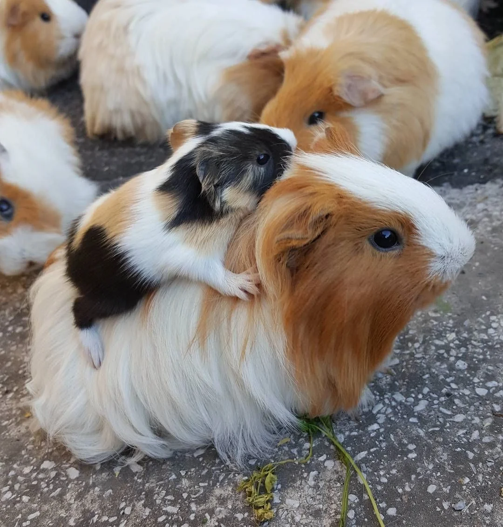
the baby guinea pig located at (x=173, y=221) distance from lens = 0.340 meters.
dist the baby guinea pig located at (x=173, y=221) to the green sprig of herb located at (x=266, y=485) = 0.137 meters.
